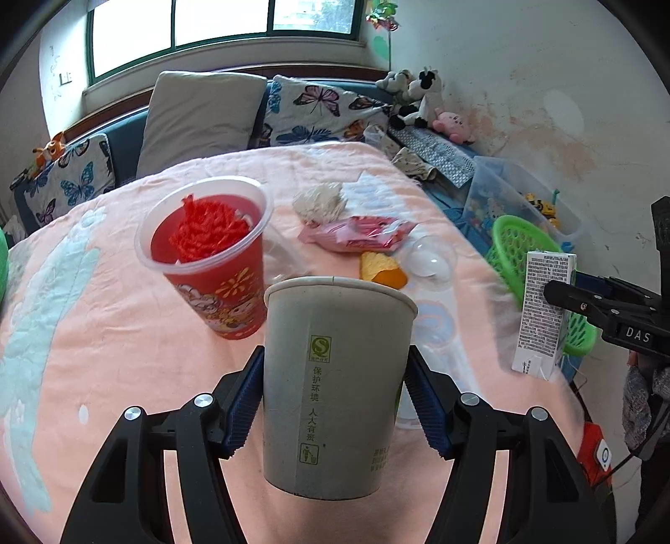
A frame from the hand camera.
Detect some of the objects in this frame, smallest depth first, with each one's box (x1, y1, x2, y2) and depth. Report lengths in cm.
1. red plastic cup: [135, 176, 273, 339], 14.4 cm
2. orange snack chip: [360, 251, 408, 290], 23.9 cm
3. pink snack wrapper: [298, 216, 417, 253], 24.6 cm
4. crumpled white plastic: [293, 183, 347, 228], 27.4 cm
5. clear plastic lid: [399, 235, 457, 291], 29.1 cm
6. green plastic basket: [486, 216, 597, 357], 38.8 cm
7. clear plastic bin: [462, 156, 583, 252], 67.3 cm
8. butterfly print pillow: [259, 76, 388, 146], 90.4 cm
9. pink plush toy: [432, 108, 475, 144], 92.0 cm

